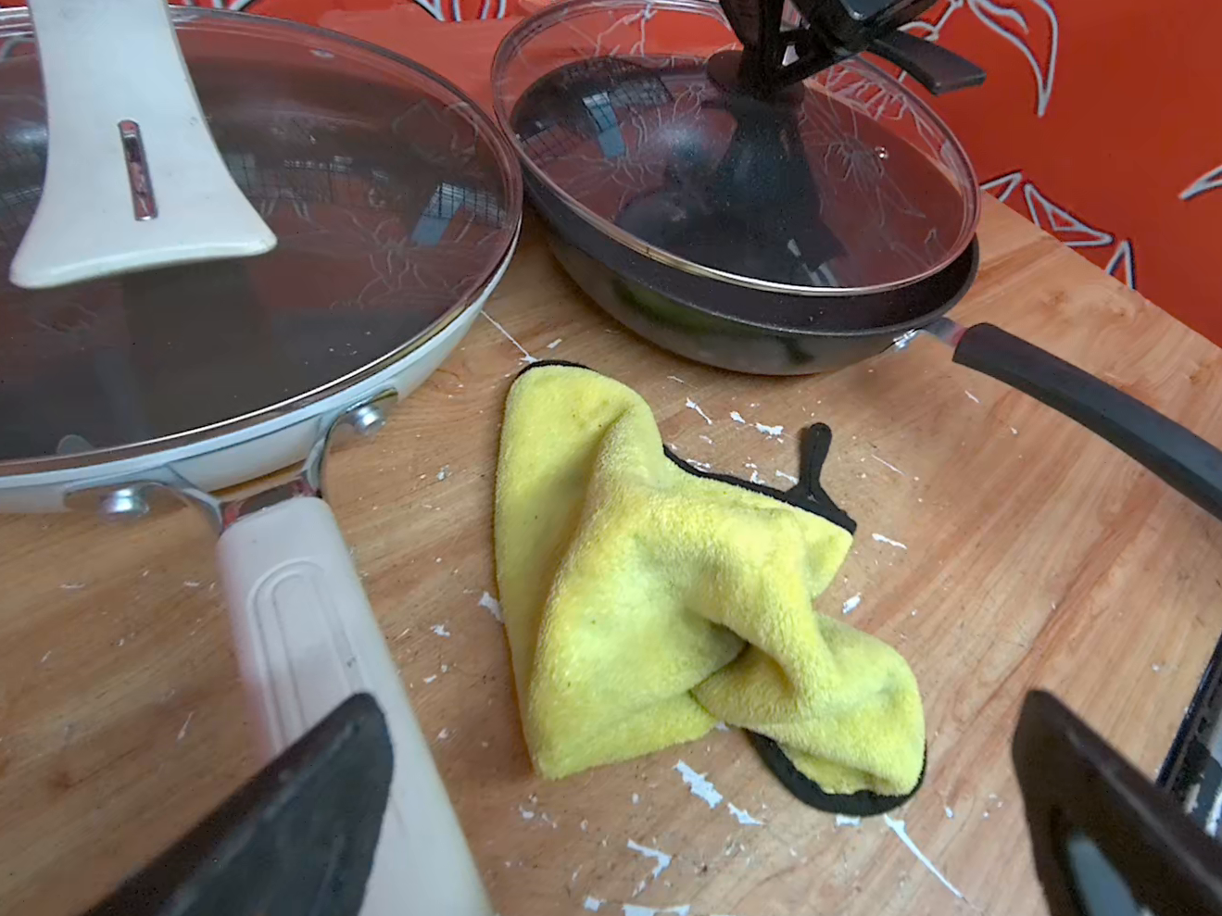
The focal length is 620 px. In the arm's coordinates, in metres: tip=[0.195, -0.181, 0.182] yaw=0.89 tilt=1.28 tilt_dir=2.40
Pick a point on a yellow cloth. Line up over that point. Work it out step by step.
Yellow cloth: pixel (664, 591)
Where the gripper would land: (592, 908)
Offset right in the image: about 0.010 m
Offset up in the image: about 0.073 m
Image right, in the arm's axes = (cos(yaw), sin(yaw)) = (cos(0.89), sin(0.89)) = (0.629, 0.777)
Image up, in the arm's axes = (-sin(yaw), cos(yaw)) = (-0.777, 0.629)
Move = offset right * image right + offset up * image up = 0.010 * (0.629, 0.777) + 0.073 * (-0.777, 0.629) = (-0.050, 0.054) m
Target = tip + move = (0.195, -0.181) + (-0.050, 0.054) = (0.145, -0.127) m
Length of the move = sqrt((-0.050)^2 + 0.054^2) = 0.074 m
Lined up before moving (within 0.02 m)? 0.074 >= 0.02, so no
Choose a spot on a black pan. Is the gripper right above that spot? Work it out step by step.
Black pan: pixel (759, 327)
Where the gripper would land: (592, 908)
Offset right in the image: about 0.050 m
Offset up in the image: about 0.202 m
Image right, in the arm's axes = (cos(yaw), sin(yaw)) = (cos(0.89), sin(0.89)) = (0.629, 0.777)
Image up, in the arm's axes = (-sin(yaw), cos(yaw)) = (-0.777, 0.629)
Move = offset right * image right + offset up * image up = 0.050 * (0.629, 0.777) + 0.202 * (-0.777, 0.629) = (-0.126, 0.166) m
Target = tip + move = (0.195, -0.181) + (-0.126, 0.166) = (0.069, -0.015) m
Length of the move = sqrt((-0.126)^2 + 0.166^2) = 0.208 m
Lined up (within 0.02 m)? 0.208 >= 0.02, so no
